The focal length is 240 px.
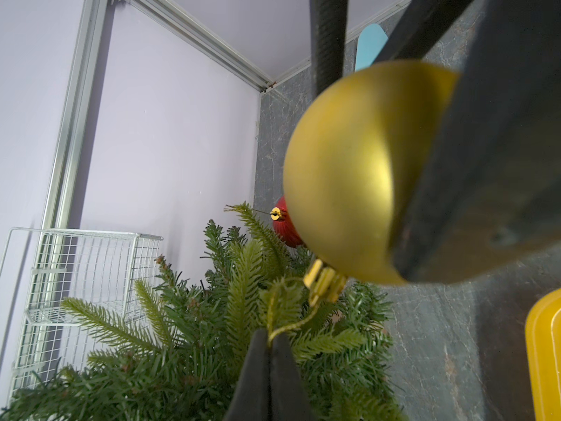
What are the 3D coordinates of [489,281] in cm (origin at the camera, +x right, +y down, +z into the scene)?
(24.9, 8.0, 30.2)

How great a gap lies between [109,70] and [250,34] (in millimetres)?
313

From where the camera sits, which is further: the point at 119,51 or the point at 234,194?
the point at 234,194

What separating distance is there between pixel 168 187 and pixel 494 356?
57.0 cm

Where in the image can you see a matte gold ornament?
[344,164]

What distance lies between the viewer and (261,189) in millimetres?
612

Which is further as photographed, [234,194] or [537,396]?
[234,194]

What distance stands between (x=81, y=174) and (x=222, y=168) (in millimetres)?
294

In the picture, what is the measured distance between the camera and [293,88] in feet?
1.94

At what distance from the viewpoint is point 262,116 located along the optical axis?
0.66 metres

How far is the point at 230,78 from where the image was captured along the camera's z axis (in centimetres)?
63.7

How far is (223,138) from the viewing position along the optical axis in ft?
2.00

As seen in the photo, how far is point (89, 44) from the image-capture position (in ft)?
1.26

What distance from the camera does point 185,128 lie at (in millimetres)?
534

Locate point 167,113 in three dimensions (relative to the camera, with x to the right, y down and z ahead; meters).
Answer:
(-0.252, -0.201, 0.505)

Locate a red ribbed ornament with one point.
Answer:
[283,229]

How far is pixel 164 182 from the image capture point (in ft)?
1.62

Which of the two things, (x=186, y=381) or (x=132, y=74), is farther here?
(x=132, y=74)

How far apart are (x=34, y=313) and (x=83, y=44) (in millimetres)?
414
